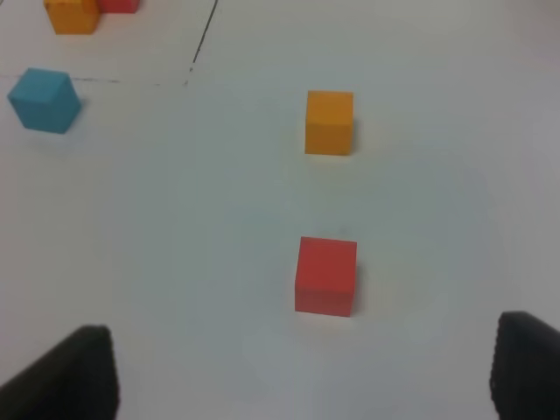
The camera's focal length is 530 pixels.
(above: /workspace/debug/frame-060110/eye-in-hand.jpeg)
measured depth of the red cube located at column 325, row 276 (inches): 13.1
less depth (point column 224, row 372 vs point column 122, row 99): point column 224, row 372
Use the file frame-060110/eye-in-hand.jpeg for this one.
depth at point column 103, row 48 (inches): 20.6
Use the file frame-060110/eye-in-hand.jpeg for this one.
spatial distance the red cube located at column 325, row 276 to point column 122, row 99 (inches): 10.5
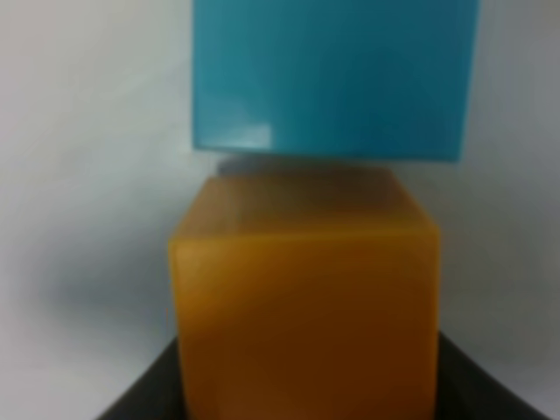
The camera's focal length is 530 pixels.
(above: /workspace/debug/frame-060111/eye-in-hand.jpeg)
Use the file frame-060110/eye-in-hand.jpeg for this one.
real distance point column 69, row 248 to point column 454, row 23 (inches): 16.8
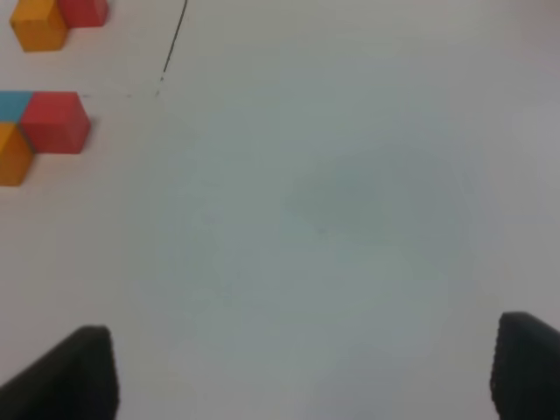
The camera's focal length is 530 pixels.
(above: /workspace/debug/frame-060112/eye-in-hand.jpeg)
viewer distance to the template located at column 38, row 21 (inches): 19.6
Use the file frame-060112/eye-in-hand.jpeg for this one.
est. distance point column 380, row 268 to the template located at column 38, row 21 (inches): 15.3
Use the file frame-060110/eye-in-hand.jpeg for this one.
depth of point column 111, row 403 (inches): 4.6
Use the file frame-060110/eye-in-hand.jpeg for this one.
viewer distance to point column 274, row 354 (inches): 13.3
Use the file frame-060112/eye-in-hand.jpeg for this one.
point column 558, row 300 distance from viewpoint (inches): 13.9
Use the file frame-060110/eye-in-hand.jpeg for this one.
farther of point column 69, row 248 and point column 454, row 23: point column 454, row 23
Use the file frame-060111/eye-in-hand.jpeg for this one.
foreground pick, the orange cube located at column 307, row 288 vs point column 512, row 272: orange cube located at column 307, row 288
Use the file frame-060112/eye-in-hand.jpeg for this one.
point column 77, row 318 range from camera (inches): 14.1
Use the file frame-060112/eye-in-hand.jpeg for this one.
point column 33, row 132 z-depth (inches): 16.9
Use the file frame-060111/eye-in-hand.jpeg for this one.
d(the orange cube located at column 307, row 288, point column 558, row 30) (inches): 2.9
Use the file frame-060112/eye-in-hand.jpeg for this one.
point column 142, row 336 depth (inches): 13.8
